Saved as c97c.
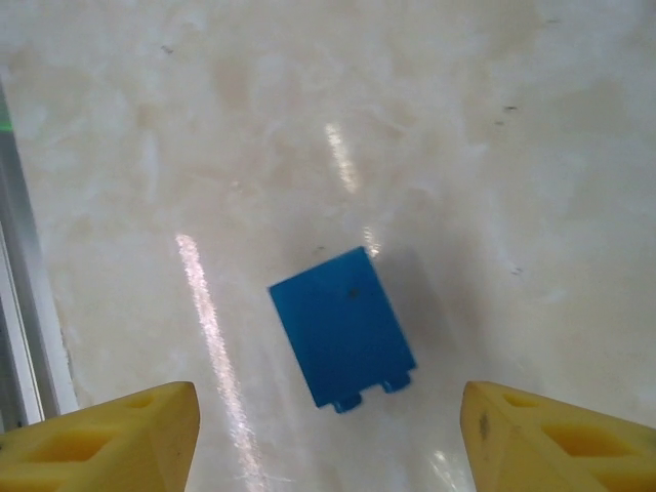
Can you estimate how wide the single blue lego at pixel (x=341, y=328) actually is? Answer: 1.2 inches
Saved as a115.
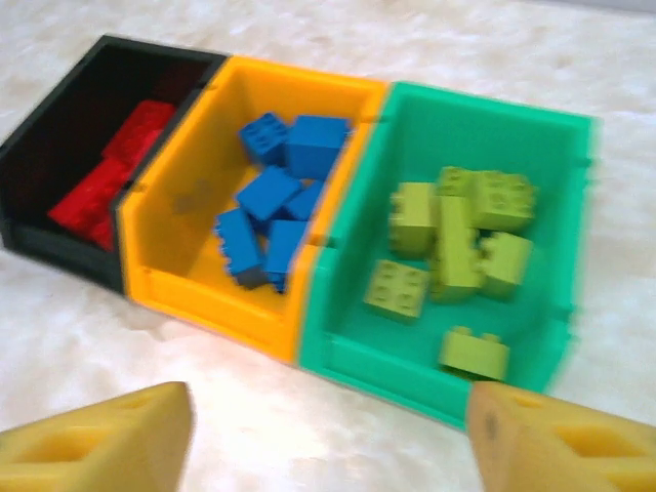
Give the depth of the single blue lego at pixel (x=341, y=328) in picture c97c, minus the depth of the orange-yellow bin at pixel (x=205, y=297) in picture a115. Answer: -4.9 inches
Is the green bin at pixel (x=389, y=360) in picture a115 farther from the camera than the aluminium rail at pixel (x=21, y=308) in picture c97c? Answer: yep
